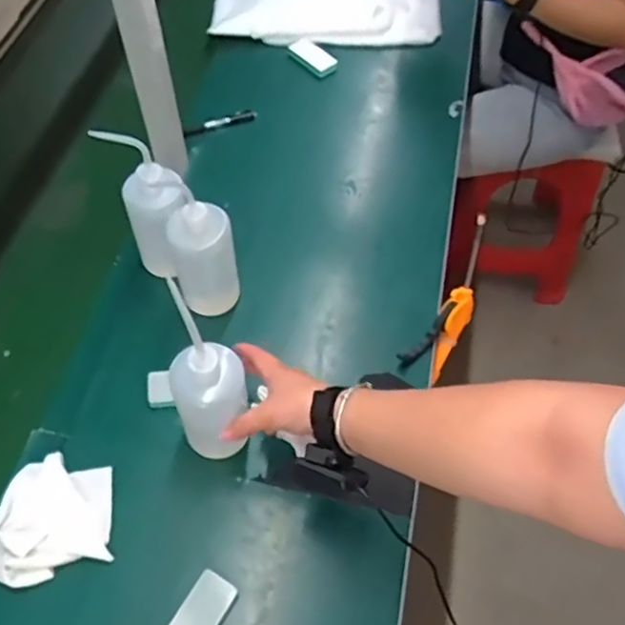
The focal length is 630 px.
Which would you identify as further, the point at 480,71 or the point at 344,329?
the point at 480,71

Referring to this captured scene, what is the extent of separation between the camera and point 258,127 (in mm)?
1030

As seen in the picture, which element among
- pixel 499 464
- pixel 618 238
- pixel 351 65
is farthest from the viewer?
pixel 618 238

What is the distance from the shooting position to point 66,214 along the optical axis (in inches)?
38.40

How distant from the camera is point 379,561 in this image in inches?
26.10

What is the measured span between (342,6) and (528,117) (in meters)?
0.428

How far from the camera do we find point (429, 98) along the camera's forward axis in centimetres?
108.0

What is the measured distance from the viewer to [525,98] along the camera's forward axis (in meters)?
1.268

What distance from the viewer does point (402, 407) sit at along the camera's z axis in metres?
0.514

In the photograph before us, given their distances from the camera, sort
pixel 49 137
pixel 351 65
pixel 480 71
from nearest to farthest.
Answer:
pixel 49 137 → pixel 351 65 → pixel 480 71

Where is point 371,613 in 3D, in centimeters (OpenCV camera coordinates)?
(5.8, 30.3, 64.4)

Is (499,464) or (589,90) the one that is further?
(589,90)

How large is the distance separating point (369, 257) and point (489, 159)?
1.620 ft

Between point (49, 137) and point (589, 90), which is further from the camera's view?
point (589, 90)

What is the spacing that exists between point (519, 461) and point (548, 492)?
0.96 inches

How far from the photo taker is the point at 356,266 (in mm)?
916

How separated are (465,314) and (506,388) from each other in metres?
0.363

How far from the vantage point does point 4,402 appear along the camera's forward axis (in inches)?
29.24

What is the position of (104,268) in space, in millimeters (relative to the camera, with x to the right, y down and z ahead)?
(-337, -72, 1004)

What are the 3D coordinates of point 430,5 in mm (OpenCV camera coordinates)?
(215, -566, 1187)

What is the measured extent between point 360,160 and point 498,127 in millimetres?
421

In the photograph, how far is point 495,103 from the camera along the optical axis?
1257mm

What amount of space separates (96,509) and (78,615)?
10.3cm
